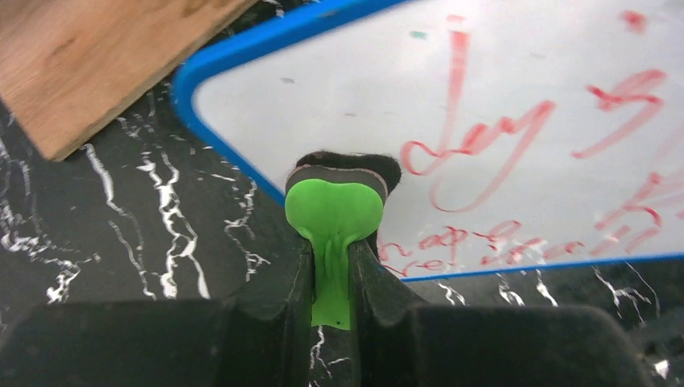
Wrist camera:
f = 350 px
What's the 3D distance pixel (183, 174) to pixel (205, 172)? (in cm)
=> About 1.8 centimeters.
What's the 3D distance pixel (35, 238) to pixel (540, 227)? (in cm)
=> About 36.2 centimeters.
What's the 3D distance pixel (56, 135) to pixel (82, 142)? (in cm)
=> About 1.7 centimeters.
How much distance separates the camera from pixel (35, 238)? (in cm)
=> About 28.0 centimeters.
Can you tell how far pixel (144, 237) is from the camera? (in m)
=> About 0.273 meters.
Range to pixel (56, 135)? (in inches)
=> About 10.3 inches.
